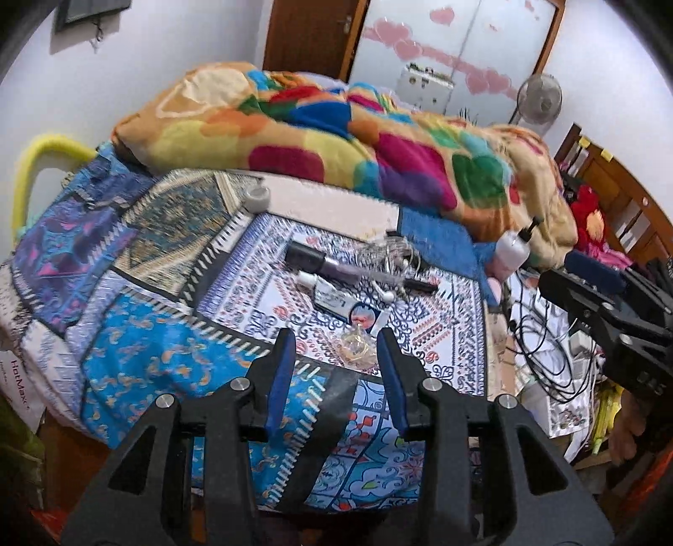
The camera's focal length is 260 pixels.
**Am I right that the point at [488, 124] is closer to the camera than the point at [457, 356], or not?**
No.

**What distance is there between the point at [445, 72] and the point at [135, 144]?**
Straight line: 2086mm.

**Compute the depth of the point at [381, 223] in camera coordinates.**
Estimated at 365mm.

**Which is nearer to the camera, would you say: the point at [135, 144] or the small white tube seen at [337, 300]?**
the small white tube seen at [337, 300]

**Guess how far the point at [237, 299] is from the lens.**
Approximately 252mm.

